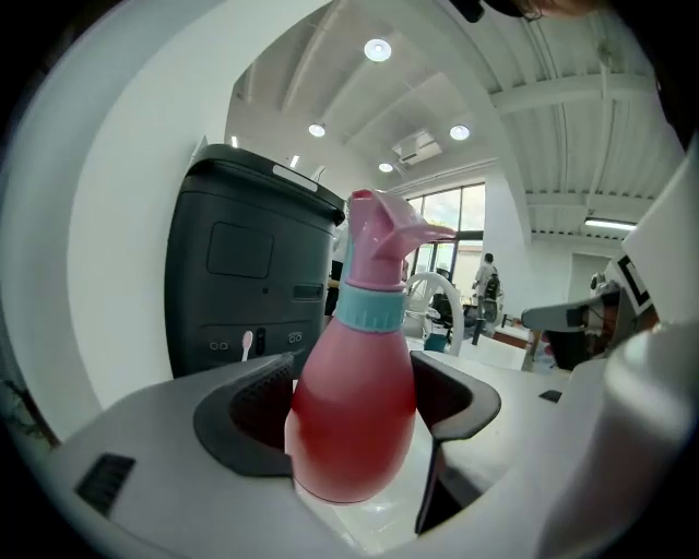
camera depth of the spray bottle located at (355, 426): 0.07 meters
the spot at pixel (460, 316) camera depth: 0.20 meters
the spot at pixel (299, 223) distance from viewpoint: 0.47 meters
